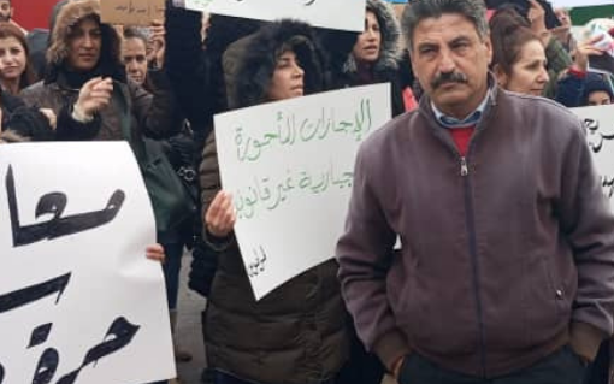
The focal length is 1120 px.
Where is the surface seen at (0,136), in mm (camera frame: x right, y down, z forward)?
(-994, -181, 3697)

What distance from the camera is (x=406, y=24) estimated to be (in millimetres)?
2945

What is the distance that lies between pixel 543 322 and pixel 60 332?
5.34ft

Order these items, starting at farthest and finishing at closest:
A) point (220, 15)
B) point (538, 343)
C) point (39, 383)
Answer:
point (220, 15) > point (39, 383) > point (538, 343)

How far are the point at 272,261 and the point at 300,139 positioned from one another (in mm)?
434

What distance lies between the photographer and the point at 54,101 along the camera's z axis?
14.9 ft

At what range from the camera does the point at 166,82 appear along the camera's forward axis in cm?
459

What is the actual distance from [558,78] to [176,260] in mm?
1885

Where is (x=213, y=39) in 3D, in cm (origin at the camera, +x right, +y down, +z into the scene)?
(-37, -61, 449)

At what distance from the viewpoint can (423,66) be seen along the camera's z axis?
2840mm

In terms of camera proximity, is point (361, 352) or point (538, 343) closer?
point (538, 343)

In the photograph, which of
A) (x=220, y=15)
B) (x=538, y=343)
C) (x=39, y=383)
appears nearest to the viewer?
(x=538, y=343)

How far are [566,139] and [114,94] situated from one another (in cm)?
224

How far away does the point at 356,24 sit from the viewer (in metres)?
4.38

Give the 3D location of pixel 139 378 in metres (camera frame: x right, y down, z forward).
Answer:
(-0.55, 0.62, 3.74)

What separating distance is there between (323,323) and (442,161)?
50.7 inches

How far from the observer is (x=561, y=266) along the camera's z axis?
2787mm

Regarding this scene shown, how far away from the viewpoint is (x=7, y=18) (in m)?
8.06

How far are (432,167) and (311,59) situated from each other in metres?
1.37

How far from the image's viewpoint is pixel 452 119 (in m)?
2.83

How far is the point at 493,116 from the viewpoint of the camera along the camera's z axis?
2.79 m

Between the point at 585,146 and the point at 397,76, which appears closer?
the point at 585,146
